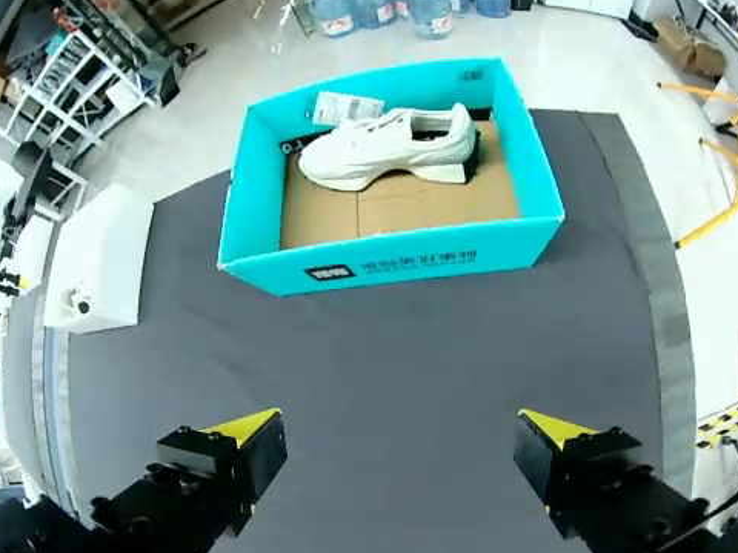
Query: please estimate depth for the teal box located at (501, 246)
Result: 35.0 cm
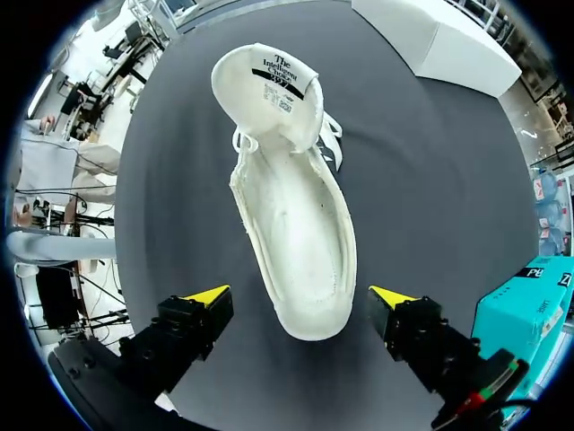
Query: please estimate depth for the spot at (370, 232)
Result: 21.0 cm
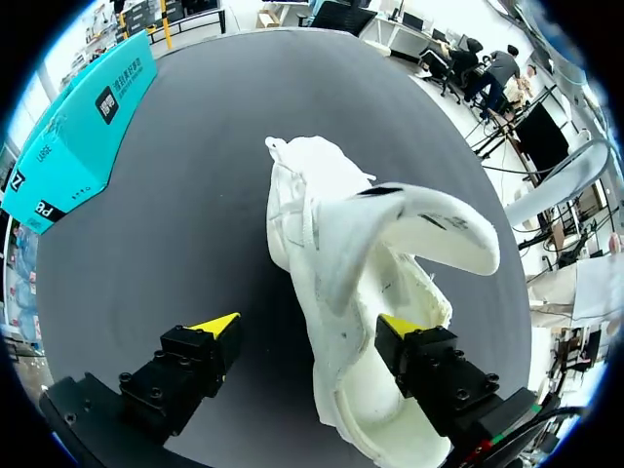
Query: please estimate depth for the spot at (463, 142)
Result: 31.8 cm
